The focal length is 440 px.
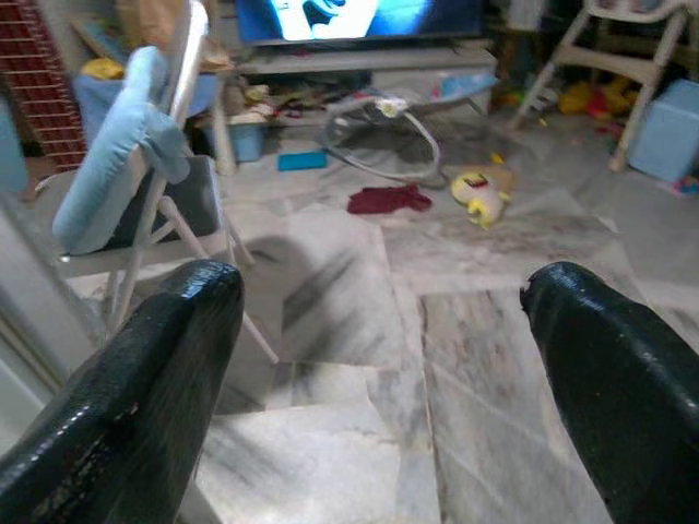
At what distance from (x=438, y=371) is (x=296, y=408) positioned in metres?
0.335

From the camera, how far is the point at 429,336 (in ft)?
3.655

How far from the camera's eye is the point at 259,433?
3.060 ft

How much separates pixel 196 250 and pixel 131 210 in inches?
4.88

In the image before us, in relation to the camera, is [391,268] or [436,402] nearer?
[436,402]

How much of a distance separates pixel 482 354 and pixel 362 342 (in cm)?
29.2

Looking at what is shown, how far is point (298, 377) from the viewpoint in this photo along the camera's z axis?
103.8 centimetres

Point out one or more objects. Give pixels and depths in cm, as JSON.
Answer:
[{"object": "folding chair", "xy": [141, 153], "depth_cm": 64.3}]

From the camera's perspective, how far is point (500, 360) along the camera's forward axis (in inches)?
41.33

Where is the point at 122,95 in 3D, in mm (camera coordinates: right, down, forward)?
(-357, -253, 699)

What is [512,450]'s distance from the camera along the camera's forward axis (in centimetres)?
88.4

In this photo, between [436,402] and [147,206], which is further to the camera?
[436,402]

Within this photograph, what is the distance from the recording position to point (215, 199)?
3.036 feet

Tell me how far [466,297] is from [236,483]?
0.728 m

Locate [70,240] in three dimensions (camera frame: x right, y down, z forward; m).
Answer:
(-0.442, -0.024, 0.701)

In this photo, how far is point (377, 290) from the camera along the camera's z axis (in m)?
1.253

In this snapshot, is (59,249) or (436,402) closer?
(59,249)

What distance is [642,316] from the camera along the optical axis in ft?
0.239
